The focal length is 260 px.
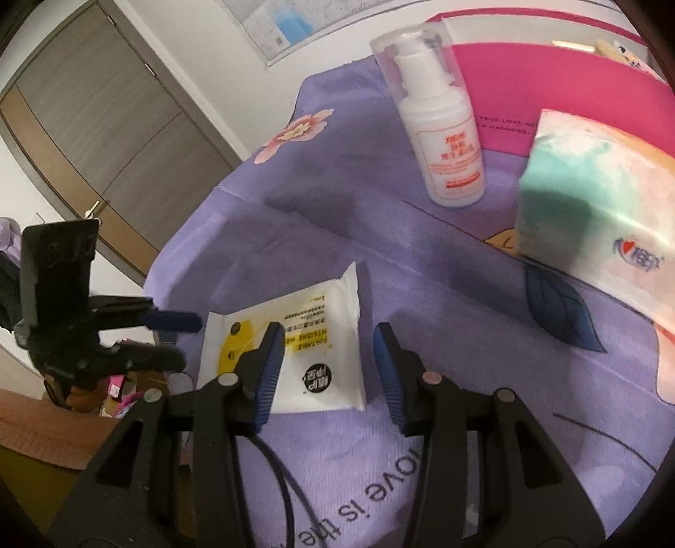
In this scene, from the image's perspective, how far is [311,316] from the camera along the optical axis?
148mm

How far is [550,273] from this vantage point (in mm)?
88

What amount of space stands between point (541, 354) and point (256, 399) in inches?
4.65

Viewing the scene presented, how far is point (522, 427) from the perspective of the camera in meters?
0.050

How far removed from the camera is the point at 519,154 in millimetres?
149

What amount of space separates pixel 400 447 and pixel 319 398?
48 mm

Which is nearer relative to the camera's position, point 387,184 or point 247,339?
point 247,339

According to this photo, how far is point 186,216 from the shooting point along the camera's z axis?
1.273 meters

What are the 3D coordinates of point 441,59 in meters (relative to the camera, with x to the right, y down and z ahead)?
(0.059, -0.107, 0.093)

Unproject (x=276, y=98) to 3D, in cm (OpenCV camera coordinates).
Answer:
(-16.8, -54.2, 70.7)

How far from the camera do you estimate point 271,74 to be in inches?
23.95

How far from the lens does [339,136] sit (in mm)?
311

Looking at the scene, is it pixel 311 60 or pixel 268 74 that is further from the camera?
pixel 268 74

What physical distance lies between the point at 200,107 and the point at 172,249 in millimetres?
1170

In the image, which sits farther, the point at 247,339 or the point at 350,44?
the point at 350,44

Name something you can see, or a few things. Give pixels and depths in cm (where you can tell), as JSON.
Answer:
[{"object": "black cable", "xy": [291, 485]}, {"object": "pastel tissue pack", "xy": [599, 202]}, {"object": "pink open box", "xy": [527, 84]}, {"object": "white pump bottle", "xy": [443, 139], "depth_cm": 11.9}]

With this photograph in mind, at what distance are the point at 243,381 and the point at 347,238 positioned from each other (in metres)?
0.133

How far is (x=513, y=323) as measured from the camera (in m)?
0.096
